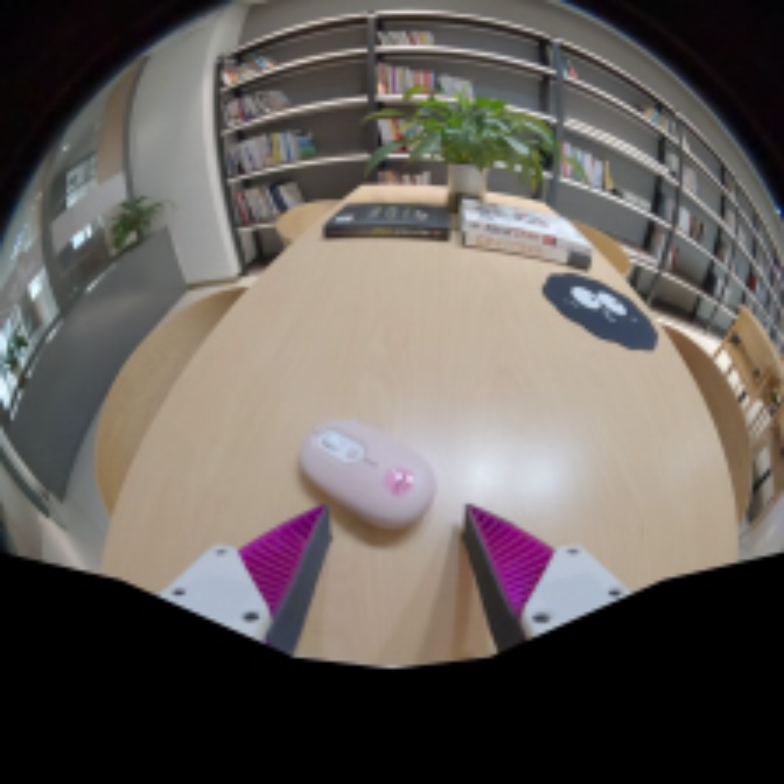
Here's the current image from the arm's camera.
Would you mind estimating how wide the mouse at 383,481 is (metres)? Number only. 0.054
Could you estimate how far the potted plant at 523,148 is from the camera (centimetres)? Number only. 41.9
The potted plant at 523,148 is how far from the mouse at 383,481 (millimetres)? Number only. 648
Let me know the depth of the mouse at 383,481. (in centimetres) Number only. 18.5
